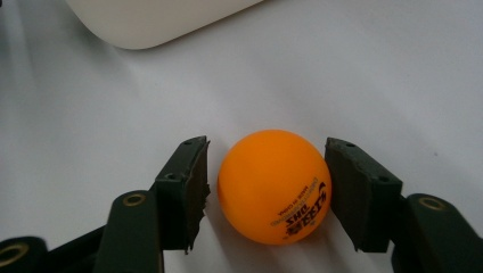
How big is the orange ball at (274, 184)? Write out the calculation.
Physical size ≈ 3.5 cm
Opposite edges: (274, 130), (274, 243)
Size in the image = 243 − 130 = 113 px
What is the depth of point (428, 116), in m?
0.121
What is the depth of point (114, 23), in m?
0.125
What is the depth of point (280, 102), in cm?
13.0
